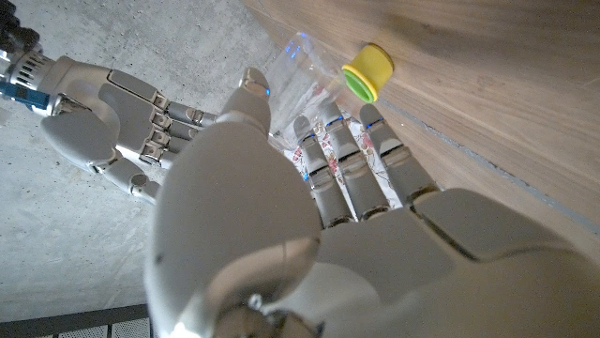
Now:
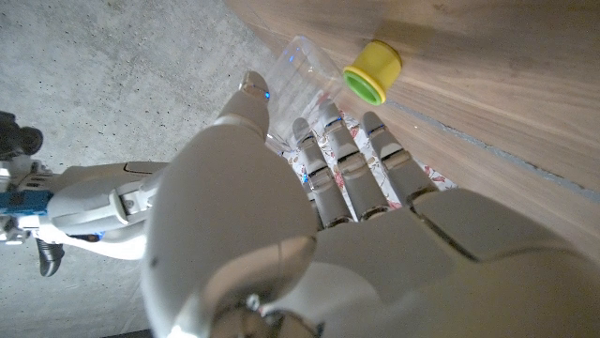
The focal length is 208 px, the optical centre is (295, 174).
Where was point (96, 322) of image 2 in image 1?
[79, 297]
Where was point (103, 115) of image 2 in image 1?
hidden
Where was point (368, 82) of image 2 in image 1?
[363, 81]
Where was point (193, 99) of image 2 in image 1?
[188, 79]
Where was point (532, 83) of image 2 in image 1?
[493, 97]
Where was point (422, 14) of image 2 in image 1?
[412, 29]
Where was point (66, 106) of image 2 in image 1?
hidden
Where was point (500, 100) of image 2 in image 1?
[470, 108]
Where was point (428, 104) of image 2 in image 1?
[414, 105]
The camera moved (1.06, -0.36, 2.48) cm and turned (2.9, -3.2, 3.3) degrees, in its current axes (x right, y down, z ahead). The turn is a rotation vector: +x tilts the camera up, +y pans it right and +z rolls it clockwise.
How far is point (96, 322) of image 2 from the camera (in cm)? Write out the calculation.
In image 1: (79, 297)
Lens distortion: small, but non-square pixels can throw off triangulation
Depth by eye ≈ 102.1 cm
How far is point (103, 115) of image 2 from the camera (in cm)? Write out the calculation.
In image 1: hidden, so can't triangulate
Depth by eye ≈ 61.3 cm
